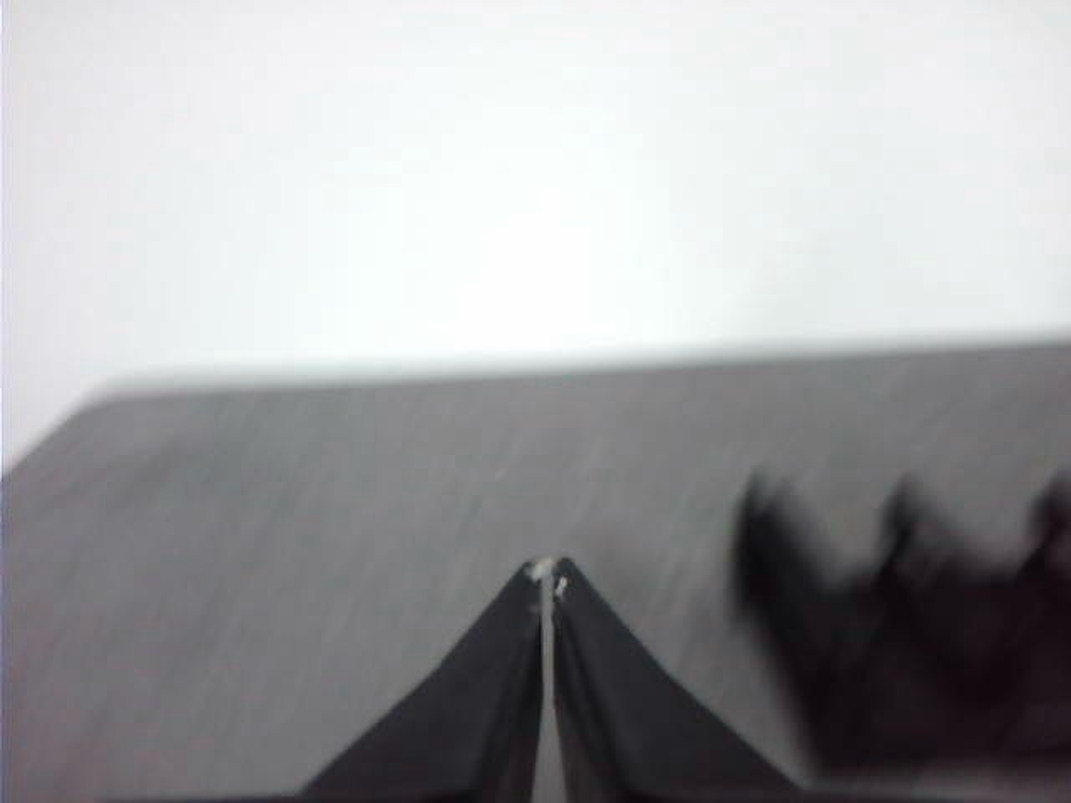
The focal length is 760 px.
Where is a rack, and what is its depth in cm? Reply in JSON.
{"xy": [911, 644], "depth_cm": 36.9}
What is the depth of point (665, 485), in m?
0.524
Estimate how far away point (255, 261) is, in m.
0.687
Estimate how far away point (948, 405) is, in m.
0.631
